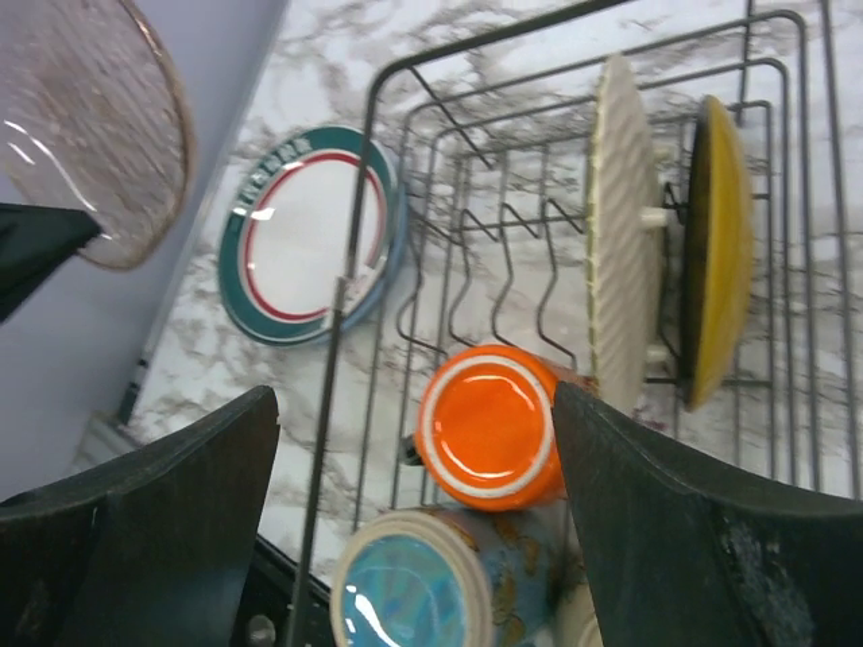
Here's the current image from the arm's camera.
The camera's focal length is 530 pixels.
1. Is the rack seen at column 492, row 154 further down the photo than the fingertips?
no
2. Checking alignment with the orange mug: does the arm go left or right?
right
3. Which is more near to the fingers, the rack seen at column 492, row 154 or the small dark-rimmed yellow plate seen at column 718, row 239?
small dark-rimmed yellow plate
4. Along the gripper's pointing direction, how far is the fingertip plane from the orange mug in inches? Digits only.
1.8
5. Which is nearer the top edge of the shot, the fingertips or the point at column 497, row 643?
the fingertips
